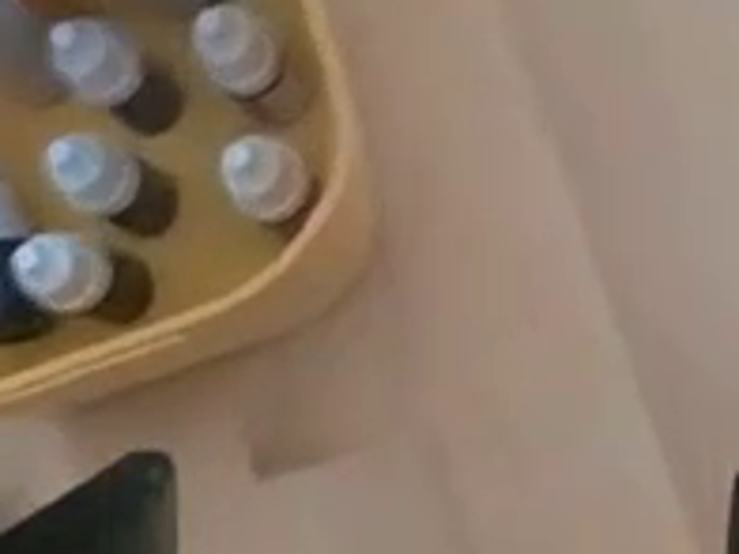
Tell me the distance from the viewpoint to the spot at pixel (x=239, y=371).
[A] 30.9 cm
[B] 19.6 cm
A
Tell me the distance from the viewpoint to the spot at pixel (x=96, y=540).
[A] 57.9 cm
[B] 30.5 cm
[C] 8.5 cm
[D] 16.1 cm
C
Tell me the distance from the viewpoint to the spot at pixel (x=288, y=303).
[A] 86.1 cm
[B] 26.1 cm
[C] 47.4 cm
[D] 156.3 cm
B
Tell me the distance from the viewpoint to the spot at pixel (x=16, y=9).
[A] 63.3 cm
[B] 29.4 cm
B
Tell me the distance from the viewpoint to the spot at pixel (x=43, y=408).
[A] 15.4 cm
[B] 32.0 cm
B
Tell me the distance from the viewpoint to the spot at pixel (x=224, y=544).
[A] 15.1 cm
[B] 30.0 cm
B
